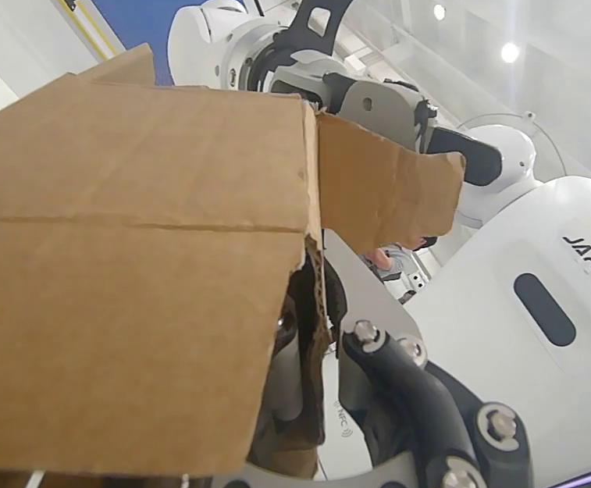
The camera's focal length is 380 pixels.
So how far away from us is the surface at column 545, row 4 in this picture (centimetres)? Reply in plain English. It's roughly 383 centimetres from the lens.
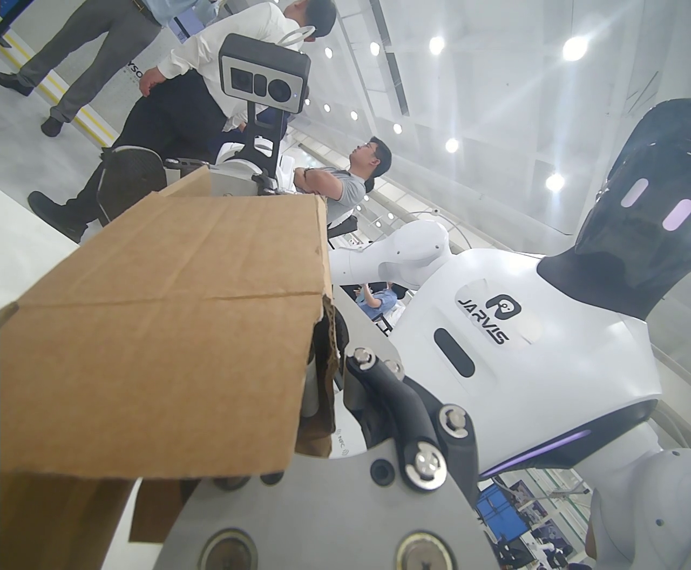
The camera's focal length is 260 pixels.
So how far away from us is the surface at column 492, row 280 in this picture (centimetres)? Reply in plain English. It's roughly 32 centimetres from the lens.
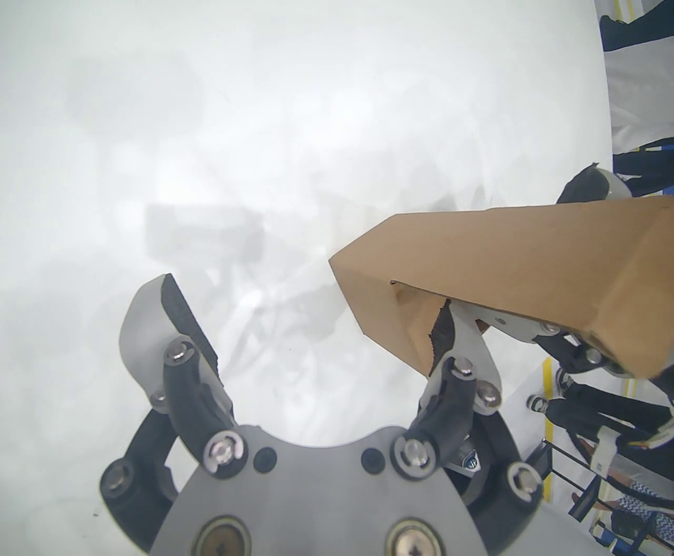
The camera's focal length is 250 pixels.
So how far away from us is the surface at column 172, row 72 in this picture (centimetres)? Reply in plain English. It's roughly 13 centimetres from the lens.
